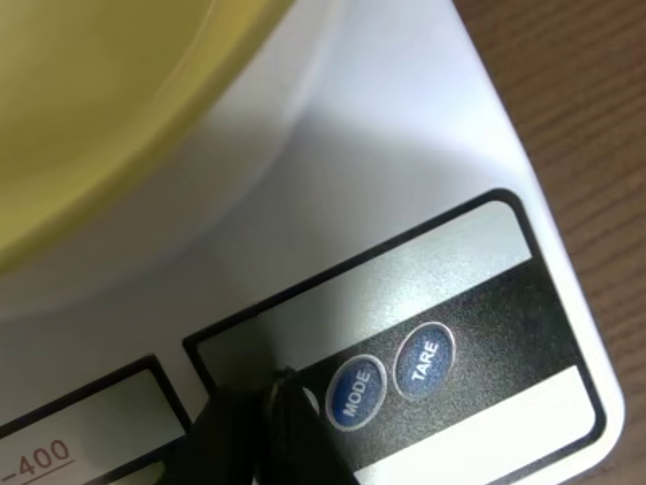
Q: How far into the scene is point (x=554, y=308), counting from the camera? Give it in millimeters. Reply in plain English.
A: Point (x=554, y=308) has a depth from the camera of 105 millimeters.
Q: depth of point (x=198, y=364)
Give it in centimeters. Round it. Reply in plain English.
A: From the lens, point (x=198, y=364) is about 10 centimeters away.
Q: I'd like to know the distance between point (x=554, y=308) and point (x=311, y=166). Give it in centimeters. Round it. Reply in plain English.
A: Measured in 3D, the distance from point (x=554, y=308) to point (x=311, y=166) is 5 centimeters.
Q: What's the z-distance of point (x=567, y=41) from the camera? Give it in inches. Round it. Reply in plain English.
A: Relative to the camera, point (x=567, y=41) sits at a depth of 5 inches.
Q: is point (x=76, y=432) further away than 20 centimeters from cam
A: No.
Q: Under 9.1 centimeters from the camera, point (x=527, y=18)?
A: No.
